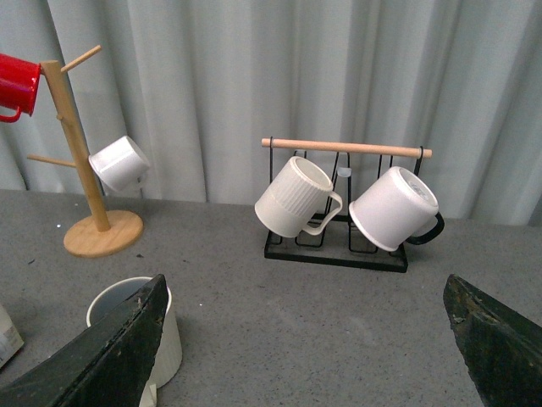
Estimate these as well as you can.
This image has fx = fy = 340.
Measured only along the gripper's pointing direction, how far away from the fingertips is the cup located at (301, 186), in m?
Roughly 0.332 metres ahead of the tips.
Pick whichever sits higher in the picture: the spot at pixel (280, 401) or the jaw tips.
The jaw tips are higher in the picture.
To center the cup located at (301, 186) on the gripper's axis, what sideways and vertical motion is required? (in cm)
Move the gripper 3.2 centimetres to the right and 13.4 centimetres down.
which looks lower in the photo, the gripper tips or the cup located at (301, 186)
The gripper tips are lower in the photo.
